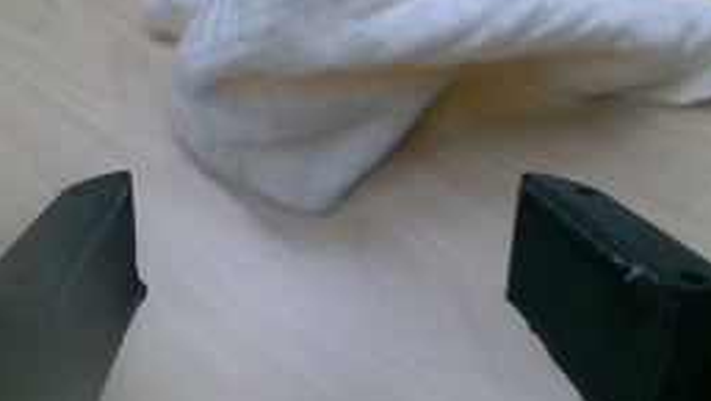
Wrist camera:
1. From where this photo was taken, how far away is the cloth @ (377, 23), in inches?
6.7 in.
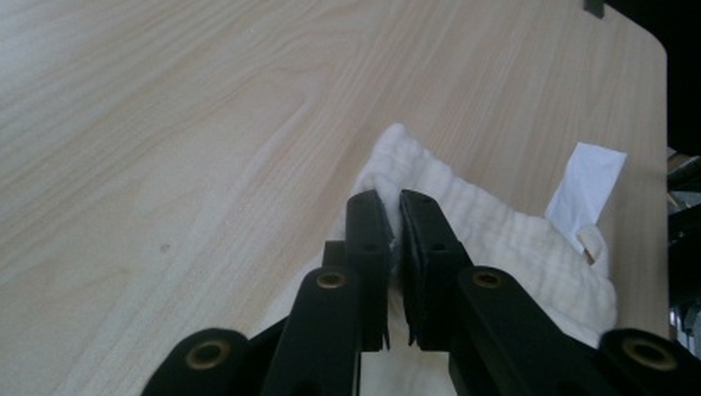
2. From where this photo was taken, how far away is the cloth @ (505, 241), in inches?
6.9 in.
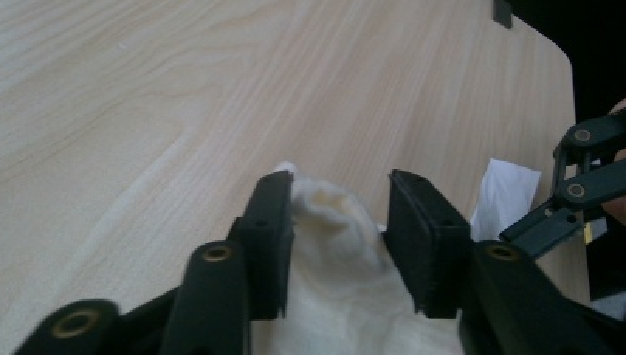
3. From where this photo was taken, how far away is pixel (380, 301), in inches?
4.8 in.
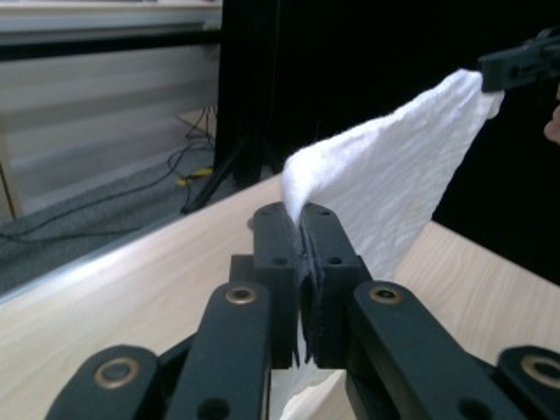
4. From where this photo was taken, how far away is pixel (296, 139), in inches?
57.7 in.
